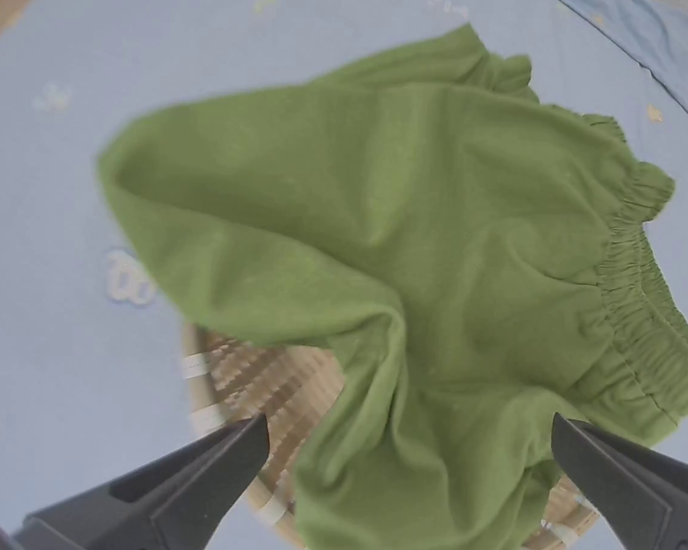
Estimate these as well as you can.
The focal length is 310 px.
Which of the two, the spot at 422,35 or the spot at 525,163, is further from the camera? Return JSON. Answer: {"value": "spot at 422,35"}
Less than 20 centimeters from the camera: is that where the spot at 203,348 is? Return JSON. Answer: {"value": true}
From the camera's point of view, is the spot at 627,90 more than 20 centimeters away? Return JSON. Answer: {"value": true}
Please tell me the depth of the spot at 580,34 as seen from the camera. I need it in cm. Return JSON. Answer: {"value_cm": 28.9}
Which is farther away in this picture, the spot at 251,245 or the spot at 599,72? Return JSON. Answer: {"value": "spot at 599,72"}
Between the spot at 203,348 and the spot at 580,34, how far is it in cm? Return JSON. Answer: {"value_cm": 55.4}
